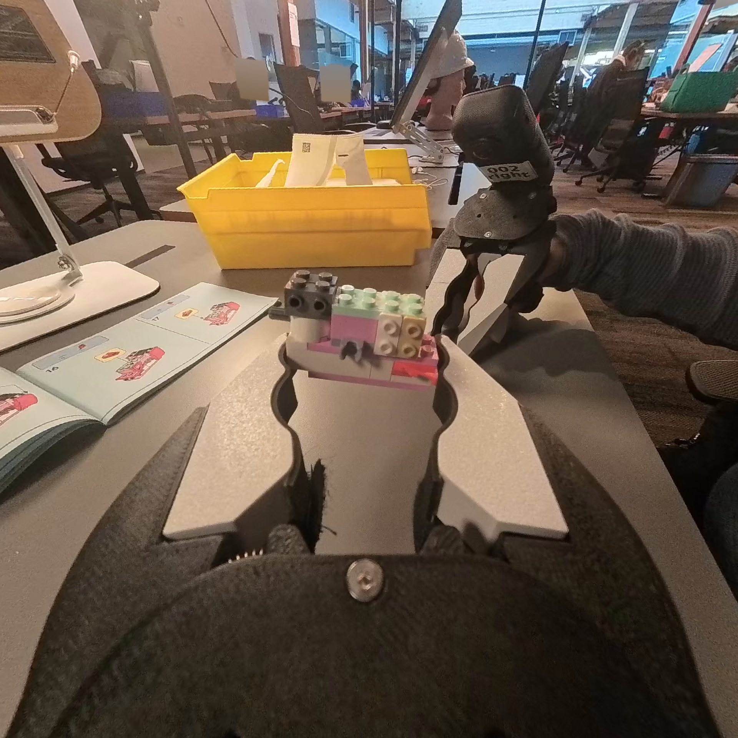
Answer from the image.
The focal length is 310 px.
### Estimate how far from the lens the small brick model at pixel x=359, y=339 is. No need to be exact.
Roughly 11 cm.

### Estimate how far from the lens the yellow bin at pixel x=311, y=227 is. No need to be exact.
Roughly 38 cm.

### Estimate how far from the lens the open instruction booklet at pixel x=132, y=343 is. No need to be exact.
Roughly 29 cm.

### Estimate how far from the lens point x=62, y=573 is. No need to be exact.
Roughly 15 cm.

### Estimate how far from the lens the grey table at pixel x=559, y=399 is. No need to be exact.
Roughly 23 cm.

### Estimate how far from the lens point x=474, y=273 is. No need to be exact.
Roughly 29 cm.

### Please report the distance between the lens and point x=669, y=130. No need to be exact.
Roughly 346 cm.

